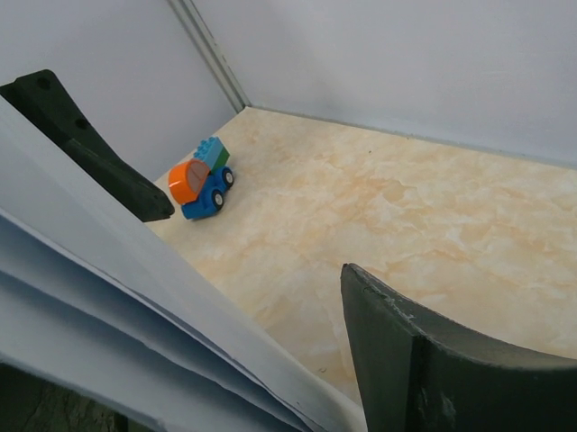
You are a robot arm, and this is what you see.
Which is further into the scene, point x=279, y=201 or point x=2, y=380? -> point x=279, y=201
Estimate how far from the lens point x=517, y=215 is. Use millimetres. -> 330
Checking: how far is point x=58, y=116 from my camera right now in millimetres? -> 212
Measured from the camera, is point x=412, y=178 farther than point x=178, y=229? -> No
